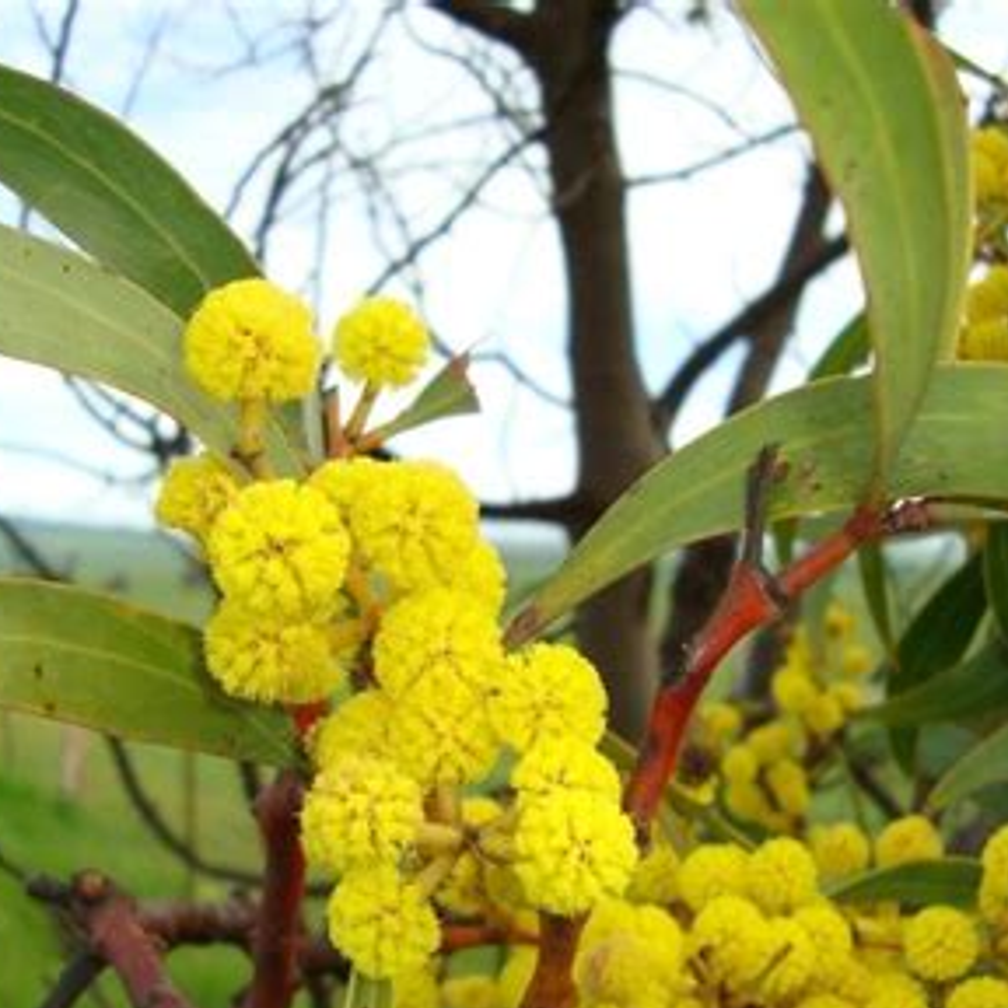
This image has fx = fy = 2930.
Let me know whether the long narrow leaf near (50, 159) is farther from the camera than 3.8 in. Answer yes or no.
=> yes
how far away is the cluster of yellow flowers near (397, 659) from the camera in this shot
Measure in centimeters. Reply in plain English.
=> The distance between the lens and the cluster of yellow flowers near (397, 659) is 20.5 cm.
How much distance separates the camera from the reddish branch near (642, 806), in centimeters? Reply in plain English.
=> In camera coordinates, the reddish branch near (642, 806) has a depth of 21.7 cm.
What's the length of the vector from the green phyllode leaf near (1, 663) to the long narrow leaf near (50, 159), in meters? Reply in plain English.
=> The green phyllode leaf near (1, 663) and the long narrow leaf near (50, 159) sit about 0.044 m from each other.
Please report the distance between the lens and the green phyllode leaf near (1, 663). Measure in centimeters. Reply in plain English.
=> Seen from the camera, the green phyllode leaf near (1, 663) lies at a depth of 21.2 cm.
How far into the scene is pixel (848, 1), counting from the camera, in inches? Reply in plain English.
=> Pixel (848, 1) is at a depth of 8.1 in.
